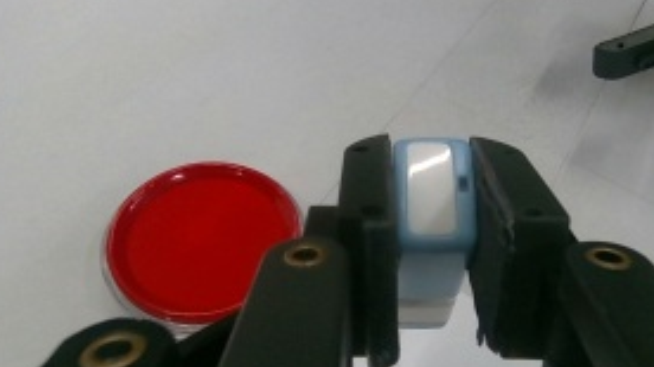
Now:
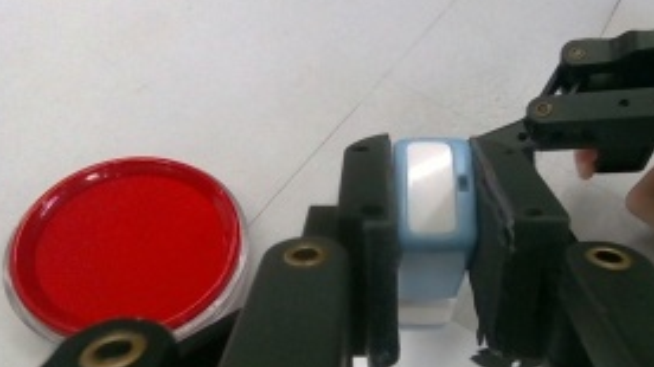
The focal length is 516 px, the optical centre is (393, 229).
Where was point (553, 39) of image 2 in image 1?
[578, 48]
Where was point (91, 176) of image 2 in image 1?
[171, 178]
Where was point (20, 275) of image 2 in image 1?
[115, 264]
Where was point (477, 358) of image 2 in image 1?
hidden
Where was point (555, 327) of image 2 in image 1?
on the gripper
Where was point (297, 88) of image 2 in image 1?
[343, 99]
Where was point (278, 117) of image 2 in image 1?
[327, 125]
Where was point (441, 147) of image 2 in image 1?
moved
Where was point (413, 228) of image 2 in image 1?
moved
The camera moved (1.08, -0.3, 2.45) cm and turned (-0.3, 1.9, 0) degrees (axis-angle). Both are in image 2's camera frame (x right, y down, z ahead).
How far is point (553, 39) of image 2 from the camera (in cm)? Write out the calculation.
Match in image 1: (578, 48)
Lens distortion: small
Corrected for the turn = (578, 48) rotated by (0.3, -1.9, 0) degrees = (559, 47)
Shift in y = 47 - 39 = 8 px, too small to triangulate
Depth by eye ≈ 32.2 cm
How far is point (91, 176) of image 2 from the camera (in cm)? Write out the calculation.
Match in image 1: (171, 178)
Lens distortion: small
Corrected for the turn = (171, 178) rotated by (0.3, -1.9, 0) degrees = (150, 174)
Shift in x = 150 - 91 = 59 px
Pixels from centre = 150 - 393 = -243 px
Depth = (focal length × move right - pixels from centre × move ahead) / shift = (516 × 1.08 - (-243) × 2.45) / 59 = (557.28 - (-595.35)) / 59 = 1152.63 / 59 = 19.5 cm
